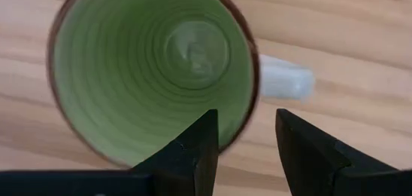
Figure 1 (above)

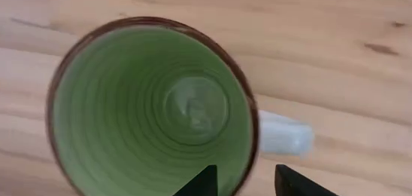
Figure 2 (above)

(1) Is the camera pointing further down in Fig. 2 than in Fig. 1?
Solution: no
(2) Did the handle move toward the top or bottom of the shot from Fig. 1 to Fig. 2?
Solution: bottom
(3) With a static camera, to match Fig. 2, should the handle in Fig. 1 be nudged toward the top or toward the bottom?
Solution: toward the bottom
